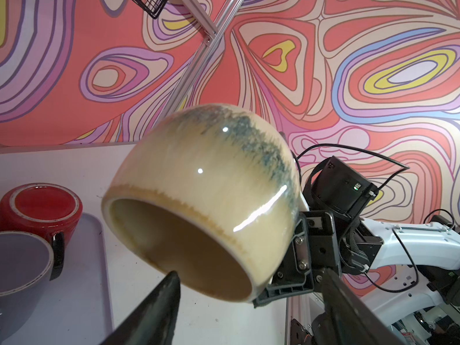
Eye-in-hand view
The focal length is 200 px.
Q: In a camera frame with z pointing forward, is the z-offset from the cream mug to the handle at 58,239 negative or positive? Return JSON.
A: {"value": "positive"}
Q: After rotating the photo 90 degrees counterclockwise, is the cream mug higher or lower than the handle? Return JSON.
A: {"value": "higher"}
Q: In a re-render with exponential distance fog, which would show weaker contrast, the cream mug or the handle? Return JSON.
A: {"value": "the handle"}
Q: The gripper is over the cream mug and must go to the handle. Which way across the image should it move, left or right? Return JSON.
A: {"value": "left"}
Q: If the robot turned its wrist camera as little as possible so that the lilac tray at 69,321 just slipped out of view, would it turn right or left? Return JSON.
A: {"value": "right"}
